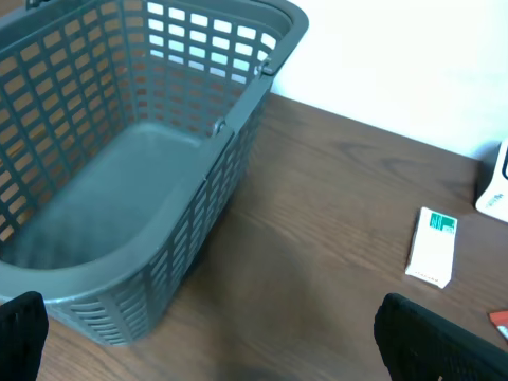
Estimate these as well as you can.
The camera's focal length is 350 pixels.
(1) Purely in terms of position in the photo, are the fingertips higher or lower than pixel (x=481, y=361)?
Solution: Higher
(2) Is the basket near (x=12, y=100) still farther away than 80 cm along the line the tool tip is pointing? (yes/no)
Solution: No
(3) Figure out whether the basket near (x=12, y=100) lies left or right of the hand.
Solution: left
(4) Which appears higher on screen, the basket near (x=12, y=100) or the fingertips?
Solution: The basket near (x=12, y=100)
